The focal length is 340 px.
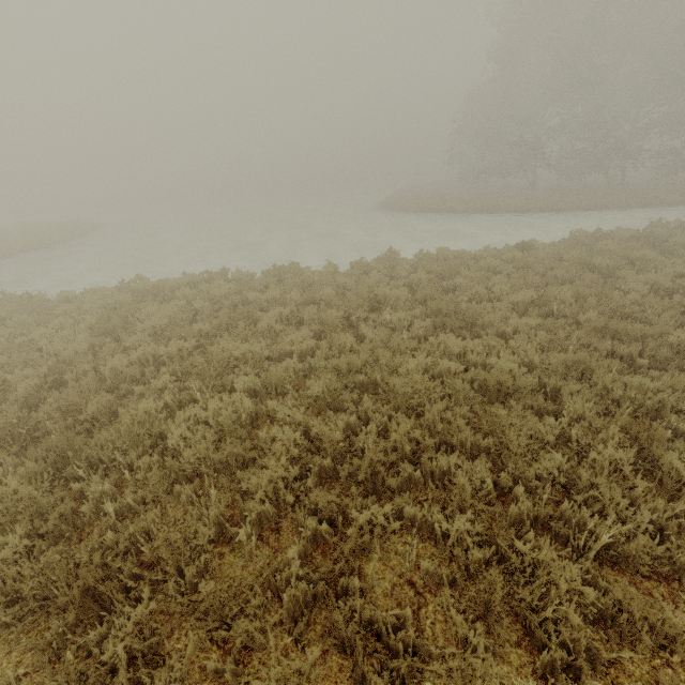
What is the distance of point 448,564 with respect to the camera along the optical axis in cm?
335

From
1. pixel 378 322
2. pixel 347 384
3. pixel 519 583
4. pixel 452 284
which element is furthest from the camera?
pixel 452 284

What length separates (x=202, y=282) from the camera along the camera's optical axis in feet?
38.6

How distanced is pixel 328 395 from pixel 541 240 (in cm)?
1626

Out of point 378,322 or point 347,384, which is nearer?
point 347,384

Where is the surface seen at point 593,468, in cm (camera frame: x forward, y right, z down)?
(394, 289, 145)

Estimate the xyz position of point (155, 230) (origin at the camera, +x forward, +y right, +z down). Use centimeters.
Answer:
(2891, -1576, -944)

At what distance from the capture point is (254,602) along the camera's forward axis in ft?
8.71

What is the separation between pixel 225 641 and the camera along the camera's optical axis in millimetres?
2902

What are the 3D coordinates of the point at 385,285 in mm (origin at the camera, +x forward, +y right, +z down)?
(10438, 1321, -1745)

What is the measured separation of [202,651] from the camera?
2854 mm

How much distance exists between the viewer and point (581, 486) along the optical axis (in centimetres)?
374

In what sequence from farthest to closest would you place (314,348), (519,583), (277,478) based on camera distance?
(314,348) → (277,478) → (519,583)

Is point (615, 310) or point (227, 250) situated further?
point (227, 250)

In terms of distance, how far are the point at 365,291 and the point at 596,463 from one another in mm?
6349

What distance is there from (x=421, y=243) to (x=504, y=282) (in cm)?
942

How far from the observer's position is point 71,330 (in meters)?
8.66

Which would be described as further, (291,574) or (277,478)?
(277,478)

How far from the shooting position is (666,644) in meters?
2.57

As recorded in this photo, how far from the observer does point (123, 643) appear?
8.40ft

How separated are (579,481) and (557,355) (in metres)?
2.96

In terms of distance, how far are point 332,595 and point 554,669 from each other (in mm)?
1732
